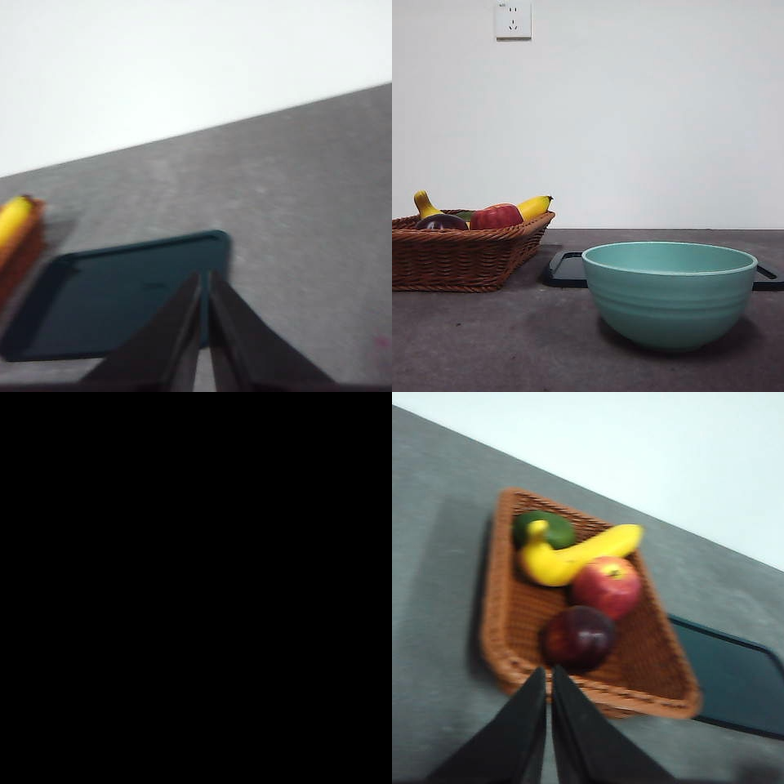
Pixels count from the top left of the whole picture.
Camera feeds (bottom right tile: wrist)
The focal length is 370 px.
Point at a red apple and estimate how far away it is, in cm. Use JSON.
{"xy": [606, 584], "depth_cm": 37.2}
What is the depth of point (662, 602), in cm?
54.9
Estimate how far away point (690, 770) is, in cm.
33.7
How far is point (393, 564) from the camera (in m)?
0.362
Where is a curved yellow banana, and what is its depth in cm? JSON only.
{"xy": [571, 556], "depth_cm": 41.6}
